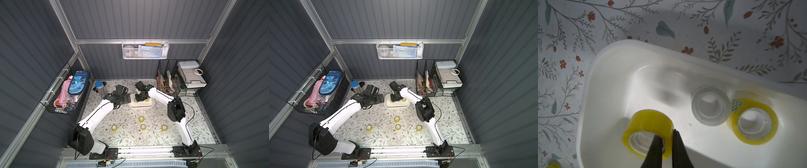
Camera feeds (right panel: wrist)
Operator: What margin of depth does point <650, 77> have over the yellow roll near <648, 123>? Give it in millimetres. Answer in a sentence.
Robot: The gap is 61 millimeters.
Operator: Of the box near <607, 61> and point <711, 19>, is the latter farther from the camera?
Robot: Yes.
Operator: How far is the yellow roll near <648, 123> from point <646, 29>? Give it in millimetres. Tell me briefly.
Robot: Roughly 124 millimeters in a straight line.
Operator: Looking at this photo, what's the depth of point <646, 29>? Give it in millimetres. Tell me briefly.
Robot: About 142 millimeters.
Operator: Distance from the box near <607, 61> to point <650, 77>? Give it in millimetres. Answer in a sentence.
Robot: I'd say 62 millimeters.
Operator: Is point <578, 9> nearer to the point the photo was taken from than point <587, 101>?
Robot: No.
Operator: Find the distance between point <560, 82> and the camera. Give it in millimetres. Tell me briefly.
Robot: Maybe 188 millimeters.
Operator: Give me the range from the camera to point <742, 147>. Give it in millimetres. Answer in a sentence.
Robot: Point <742, 147> sits about 131 millimeters away.
